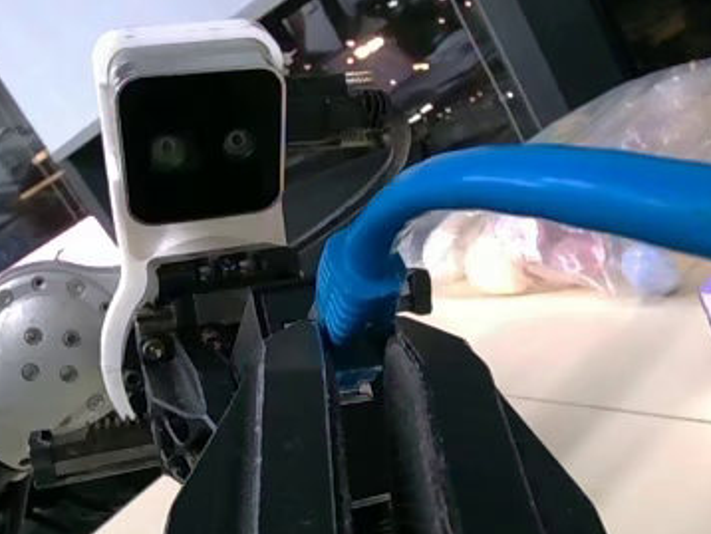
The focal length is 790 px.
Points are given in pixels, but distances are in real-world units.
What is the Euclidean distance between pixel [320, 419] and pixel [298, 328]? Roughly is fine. I'd say 2 cm.
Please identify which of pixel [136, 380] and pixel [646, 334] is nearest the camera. Pixel [136, 380] is closer to the camera.
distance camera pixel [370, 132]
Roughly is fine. About 21 cm.
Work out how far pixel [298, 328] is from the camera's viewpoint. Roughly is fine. Approximately 9 cm.
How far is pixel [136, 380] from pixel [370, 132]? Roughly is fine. That's roughly 9 cm.
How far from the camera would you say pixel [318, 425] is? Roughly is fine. Roughly 7 cm from the viewpoint.
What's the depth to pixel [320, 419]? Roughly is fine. Roughly 7 cm from the viewpoint.
